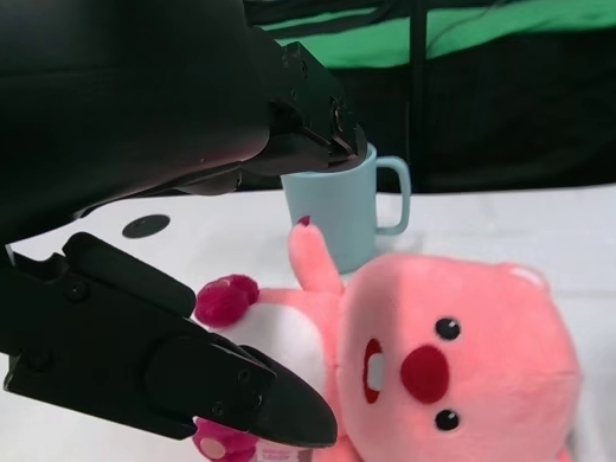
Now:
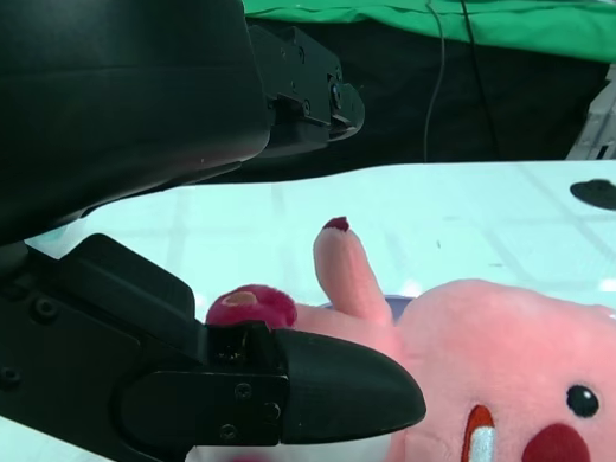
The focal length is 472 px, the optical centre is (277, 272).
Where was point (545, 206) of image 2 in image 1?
out of view
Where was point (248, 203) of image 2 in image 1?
[559, 211]
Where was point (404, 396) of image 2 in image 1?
on the gripper
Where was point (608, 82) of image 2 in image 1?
out of view
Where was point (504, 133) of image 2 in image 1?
out of view
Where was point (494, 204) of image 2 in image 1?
out of view
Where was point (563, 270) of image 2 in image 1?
out of view
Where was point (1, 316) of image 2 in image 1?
on the gripper
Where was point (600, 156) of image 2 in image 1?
out of view
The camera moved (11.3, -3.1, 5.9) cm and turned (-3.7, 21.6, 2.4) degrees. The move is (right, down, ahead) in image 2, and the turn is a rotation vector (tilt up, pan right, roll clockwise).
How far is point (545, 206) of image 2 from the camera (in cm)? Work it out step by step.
Match in image 1: out of view, so can't triangulate
Depth by eye ≈ 45.5 cm
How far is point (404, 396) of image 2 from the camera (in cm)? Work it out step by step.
Match in image 1: it moves with the camera, so can't triangulate
Depth by eye ≈ 10.4 cm
